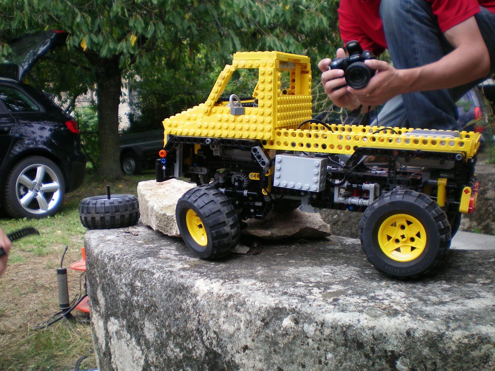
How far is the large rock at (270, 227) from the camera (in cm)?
72.6
